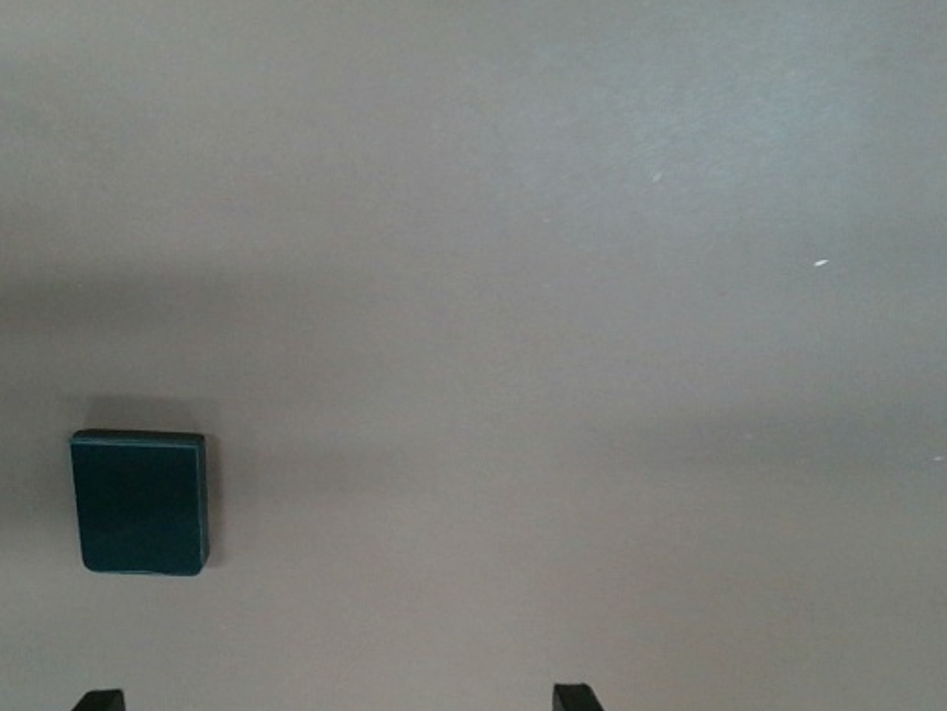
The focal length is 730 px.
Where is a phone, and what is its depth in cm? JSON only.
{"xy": [139, 502], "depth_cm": 40.2}
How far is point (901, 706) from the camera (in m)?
0.45
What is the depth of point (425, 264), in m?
0.38
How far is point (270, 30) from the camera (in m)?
0.34
